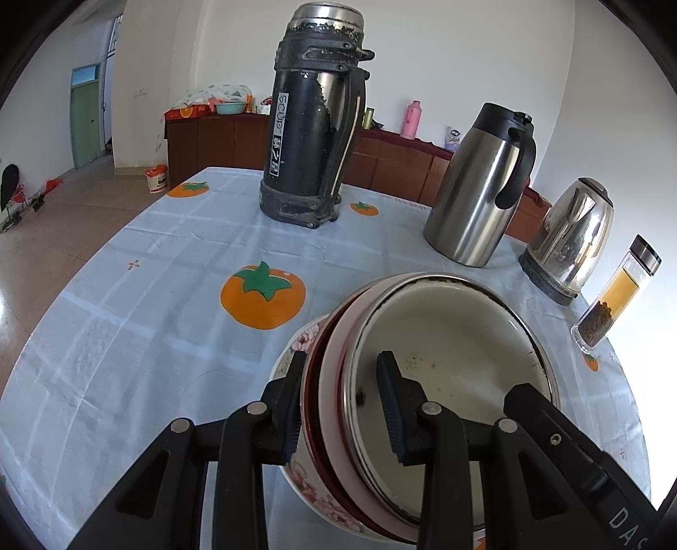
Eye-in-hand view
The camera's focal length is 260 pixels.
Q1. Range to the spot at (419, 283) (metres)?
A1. 0.124 m

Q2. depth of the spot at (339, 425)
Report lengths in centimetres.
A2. 7.3 cm

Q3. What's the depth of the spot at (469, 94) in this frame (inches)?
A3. 61.9 in

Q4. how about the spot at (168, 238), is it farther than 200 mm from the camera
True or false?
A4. true

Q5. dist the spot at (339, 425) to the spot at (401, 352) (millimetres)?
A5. 71 mm

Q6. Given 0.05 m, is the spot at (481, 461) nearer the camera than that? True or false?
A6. false

